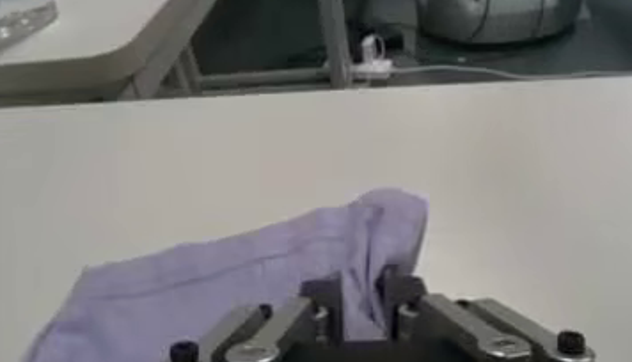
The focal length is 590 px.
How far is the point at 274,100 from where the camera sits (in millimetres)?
351

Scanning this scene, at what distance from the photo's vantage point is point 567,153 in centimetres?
26.9

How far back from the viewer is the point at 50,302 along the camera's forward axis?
0.255 metres

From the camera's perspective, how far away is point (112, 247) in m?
0.274

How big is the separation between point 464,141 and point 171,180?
149mm

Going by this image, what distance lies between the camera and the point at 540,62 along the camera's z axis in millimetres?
1856

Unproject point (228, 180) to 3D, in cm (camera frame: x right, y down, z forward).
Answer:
(-4.3, 0.0, 29.8)

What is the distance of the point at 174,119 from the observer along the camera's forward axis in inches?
13.90

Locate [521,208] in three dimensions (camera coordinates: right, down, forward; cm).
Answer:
(8.9, 1.2, 24.7)

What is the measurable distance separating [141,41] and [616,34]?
1908 mm

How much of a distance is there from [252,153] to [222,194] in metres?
0.033

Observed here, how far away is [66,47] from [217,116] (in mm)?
179

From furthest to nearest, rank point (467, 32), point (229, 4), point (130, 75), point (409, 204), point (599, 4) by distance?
point (229, 4) > point (599, 4) > point (467, 32) > point (130, 75) > point (409, 204)

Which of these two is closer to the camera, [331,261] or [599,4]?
[331,261]

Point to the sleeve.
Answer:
(196, 320)

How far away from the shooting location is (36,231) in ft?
0.960

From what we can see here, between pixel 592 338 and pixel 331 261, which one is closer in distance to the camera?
pixel 592 338

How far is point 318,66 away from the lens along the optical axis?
6.577ft
